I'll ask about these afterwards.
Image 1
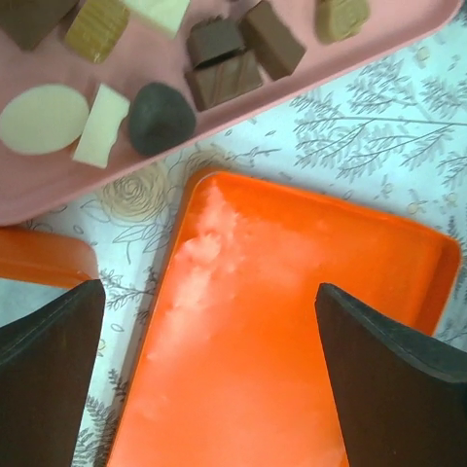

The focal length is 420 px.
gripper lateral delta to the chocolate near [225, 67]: right: 0.005 m
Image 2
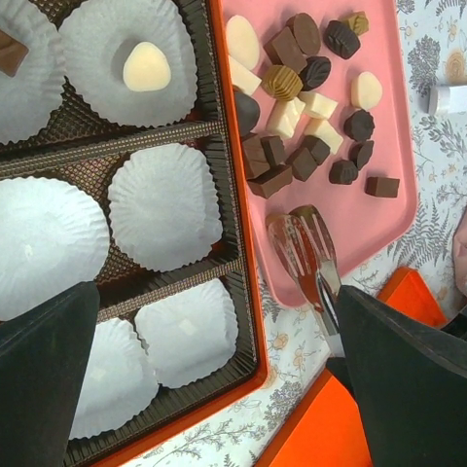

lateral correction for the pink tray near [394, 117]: right
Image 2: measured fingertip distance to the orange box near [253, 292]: 0.183 m
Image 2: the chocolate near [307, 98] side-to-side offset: right: 0.073 m
